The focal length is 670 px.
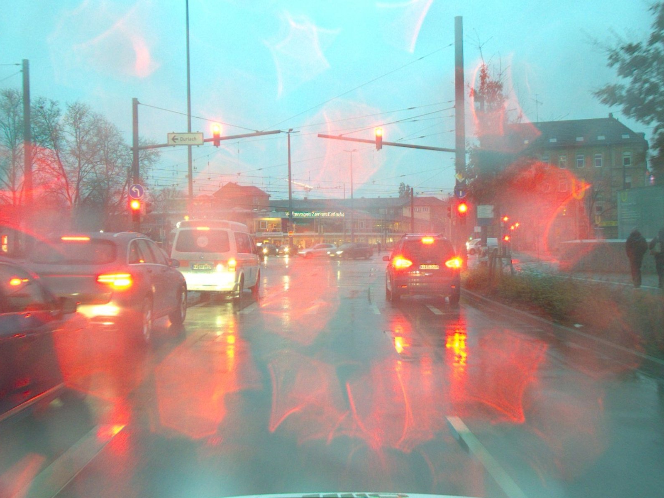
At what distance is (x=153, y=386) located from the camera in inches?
277

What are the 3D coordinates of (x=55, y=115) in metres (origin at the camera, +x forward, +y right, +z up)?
(26.64, -11.07, 5.07)

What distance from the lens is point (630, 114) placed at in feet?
31.5

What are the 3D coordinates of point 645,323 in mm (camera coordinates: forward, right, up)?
(11958, 5553, -1250)

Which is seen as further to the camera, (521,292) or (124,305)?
(521,292)

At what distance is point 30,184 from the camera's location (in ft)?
71.3

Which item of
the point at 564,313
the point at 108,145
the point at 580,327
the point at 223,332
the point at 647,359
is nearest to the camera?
the point at 647,359

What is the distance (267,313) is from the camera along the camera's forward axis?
698 inches

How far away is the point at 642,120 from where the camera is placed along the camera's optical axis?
10.0m

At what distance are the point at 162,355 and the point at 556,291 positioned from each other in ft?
28.1

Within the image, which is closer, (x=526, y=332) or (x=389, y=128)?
(x=526, y=332)

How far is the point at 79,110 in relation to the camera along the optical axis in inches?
1051

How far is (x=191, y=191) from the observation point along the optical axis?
3543cm

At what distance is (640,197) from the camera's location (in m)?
38.9

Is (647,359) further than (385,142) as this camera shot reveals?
No

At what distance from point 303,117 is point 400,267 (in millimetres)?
12913

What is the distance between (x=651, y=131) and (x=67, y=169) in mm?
23090

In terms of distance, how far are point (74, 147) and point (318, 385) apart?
22755 mm

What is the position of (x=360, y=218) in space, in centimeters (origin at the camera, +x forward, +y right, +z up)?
(1767, 76, 76)

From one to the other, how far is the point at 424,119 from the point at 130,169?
12.6 meters

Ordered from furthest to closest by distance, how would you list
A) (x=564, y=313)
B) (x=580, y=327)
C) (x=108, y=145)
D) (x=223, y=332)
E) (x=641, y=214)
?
(x=641, y=214) → (x=108, y=145) → (x=223, y=332) → (x=564, y=313) → (x=580, y=327)

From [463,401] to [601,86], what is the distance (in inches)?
808

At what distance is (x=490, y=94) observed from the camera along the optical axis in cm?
2053
